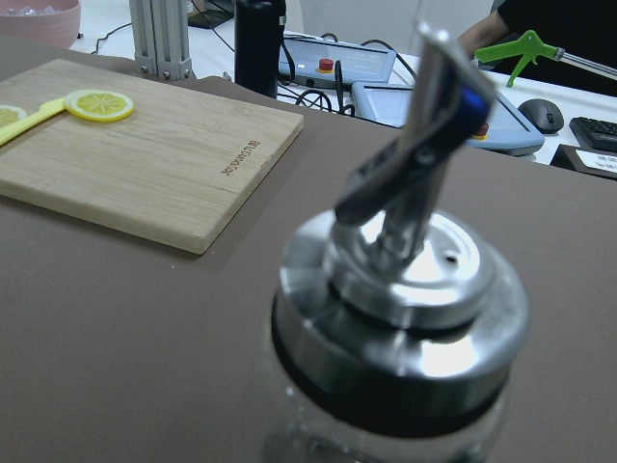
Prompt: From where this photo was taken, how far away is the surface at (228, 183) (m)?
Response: 0.377 m

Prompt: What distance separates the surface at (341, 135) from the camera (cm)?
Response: 50.5 cm

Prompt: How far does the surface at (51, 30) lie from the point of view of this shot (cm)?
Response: 82.3 cm

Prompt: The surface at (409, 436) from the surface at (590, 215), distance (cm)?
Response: 42.7 cm

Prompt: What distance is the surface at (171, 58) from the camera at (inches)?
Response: 22.1 in

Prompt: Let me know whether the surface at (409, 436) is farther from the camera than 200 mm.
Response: nope

